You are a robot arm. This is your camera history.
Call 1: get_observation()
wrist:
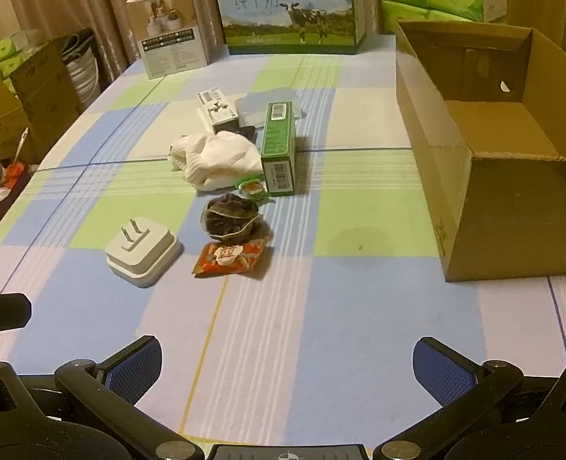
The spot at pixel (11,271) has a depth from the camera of 15.7 in.
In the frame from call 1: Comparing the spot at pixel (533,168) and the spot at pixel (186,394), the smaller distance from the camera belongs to the spot at pixel (533,168).
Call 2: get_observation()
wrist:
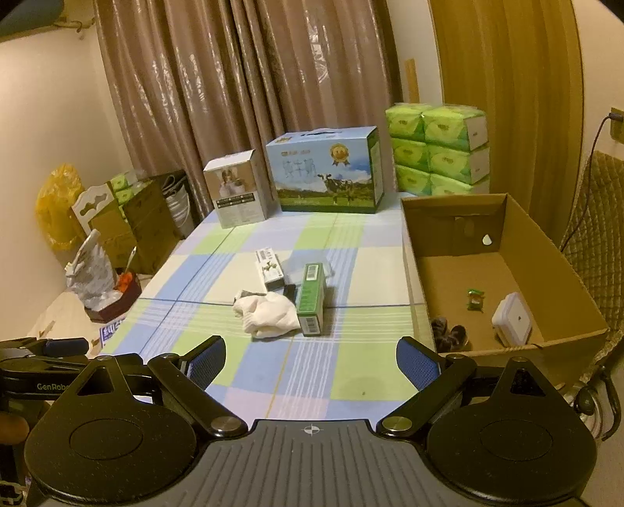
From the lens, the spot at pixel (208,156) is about 63.9 in away.
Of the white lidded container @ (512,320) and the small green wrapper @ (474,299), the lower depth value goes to the white lidded container.
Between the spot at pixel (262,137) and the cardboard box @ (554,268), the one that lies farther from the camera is the spot at pixel (262,137).
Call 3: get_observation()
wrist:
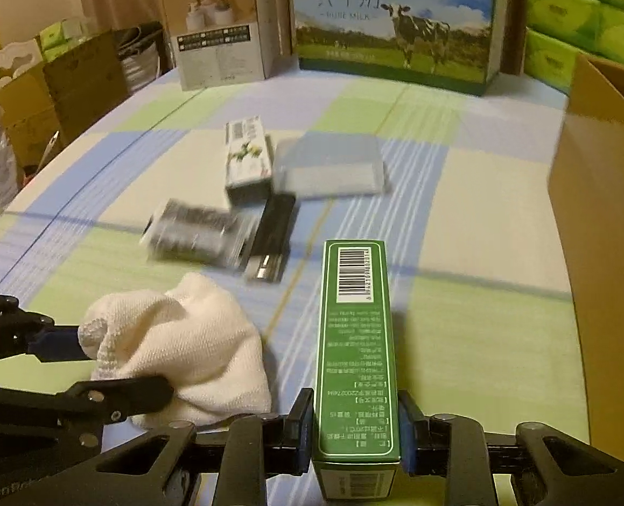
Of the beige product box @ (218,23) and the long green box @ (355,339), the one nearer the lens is the long green box.
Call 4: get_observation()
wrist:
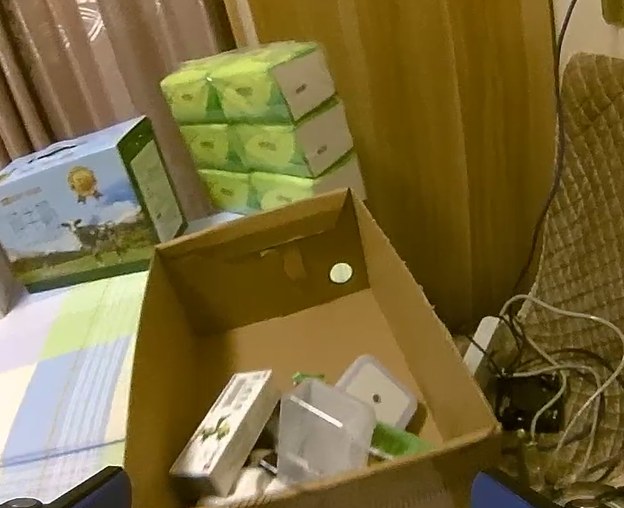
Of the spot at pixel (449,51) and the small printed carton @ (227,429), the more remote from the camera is the spot at pixel (449,51).
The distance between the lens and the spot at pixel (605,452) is 26.9 in.
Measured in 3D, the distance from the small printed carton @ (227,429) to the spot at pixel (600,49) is 30.3 in.
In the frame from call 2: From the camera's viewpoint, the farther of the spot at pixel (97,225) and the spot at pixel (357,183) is the spot at pixel (97,225).
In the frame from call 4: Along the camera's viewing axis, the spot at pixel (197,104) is 29.1 in out.
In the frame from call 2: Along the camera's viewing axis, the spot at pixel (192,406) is 2.4 in out.
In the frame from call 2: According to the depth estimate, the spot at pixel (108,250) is 46.6 in from the camera.
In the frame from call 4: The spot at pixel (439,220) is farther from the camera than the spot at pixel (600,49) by 9.6 in.
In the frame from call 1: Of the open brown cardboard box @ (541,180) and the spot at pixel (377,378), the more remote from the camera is the spot at pixel (377,378).
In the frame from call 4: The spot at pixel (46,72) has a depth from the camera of 55.1 in.
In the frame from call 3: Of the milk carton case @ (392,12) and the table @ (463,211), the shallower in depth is the table.
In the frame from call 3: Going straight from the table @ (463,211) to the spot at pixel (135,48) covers 55.7 in.
